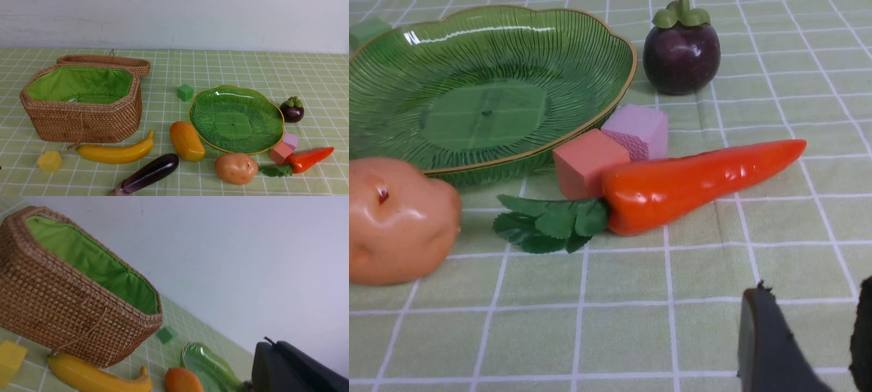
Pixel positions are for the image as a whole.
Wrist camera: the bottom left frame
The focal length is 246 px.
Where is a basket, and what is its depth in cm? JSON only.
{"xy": [68, 304], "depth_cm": 32.4}
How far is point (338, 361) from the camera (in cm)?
122.2
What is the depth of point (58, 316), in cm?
32.8
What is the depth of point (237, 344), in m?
1.067
